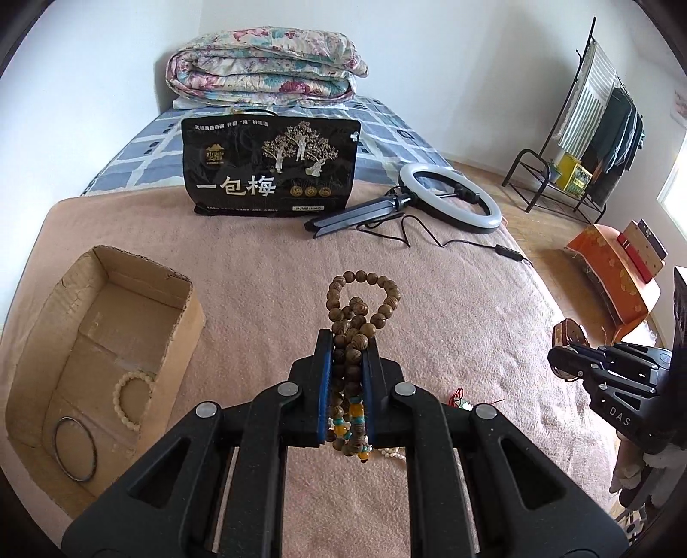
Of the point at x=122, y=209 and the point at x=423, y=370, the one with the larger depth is the point at x=122, y=209.
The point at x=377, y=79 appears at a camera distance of one hundred twenty-one centimetres.
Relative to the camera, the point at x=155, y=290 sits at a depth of twenty-three centimetres.
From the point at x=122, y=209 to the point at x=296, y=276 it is thirty-three centimetres.
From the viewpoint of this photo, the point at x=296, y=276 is thirty-two centimetres away.
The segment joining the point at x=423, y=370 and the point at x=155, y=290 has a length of thirty centimetres.
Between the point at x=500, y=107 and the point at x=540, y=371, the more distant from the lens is the point at x=500, y=107.
